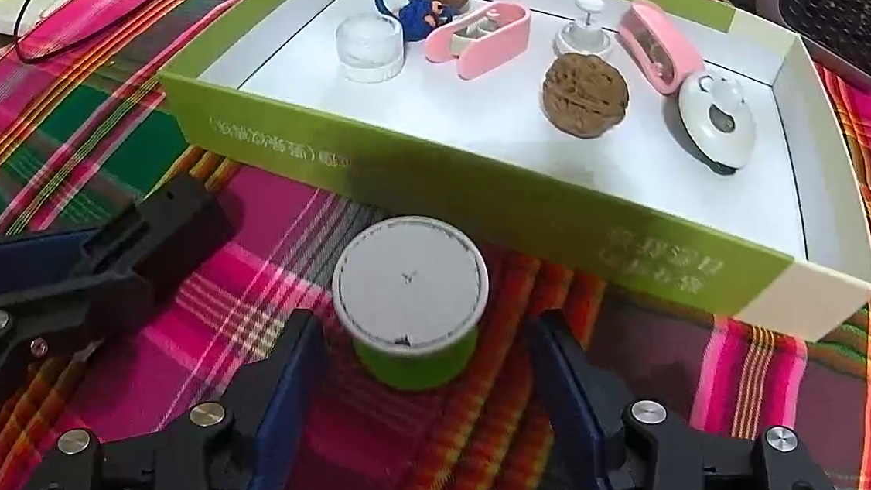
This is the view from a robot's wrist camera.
- Please report the distance between the lens and the pink case at x=672, y=60.
- 0.17 m, roughly.
- Across, is the white-lidded green jar at x=410, y=284 bigger than 0.01 m? (Y/N)
- Y
- Find the distance between the white-lidded green jar at x=410, y=284 and the camera.
- Roughly 0.10 m.
